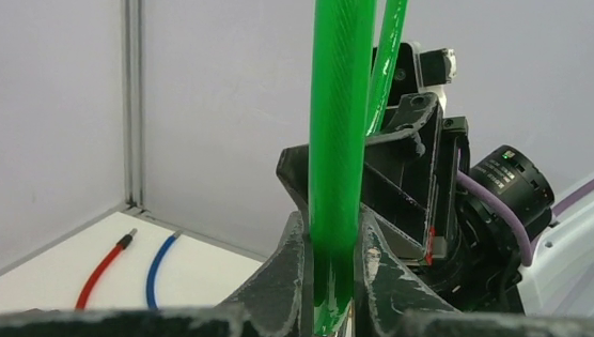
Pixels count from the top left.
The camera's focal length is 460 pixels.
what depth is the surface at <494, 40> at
about 25.2 in

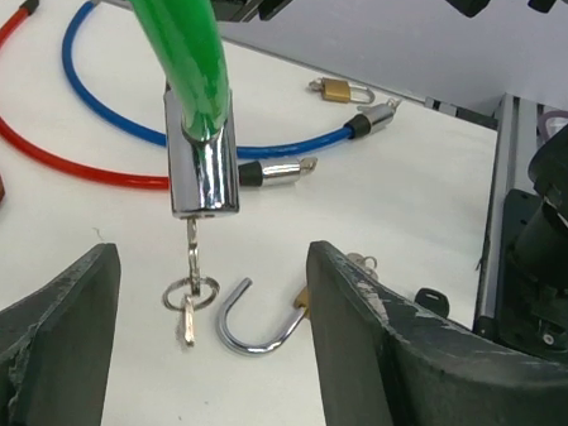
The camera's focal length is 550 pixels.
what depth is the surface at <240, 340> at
about 16.0 in

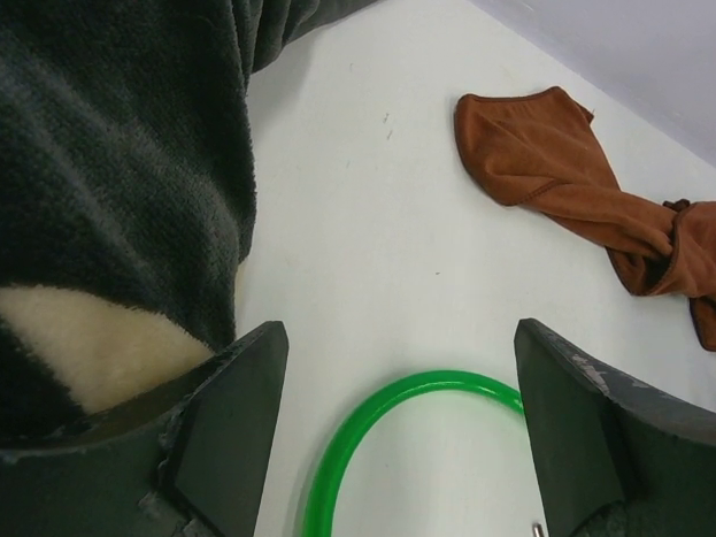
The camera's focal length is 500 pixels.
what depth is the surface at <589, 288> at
about 15.4 in

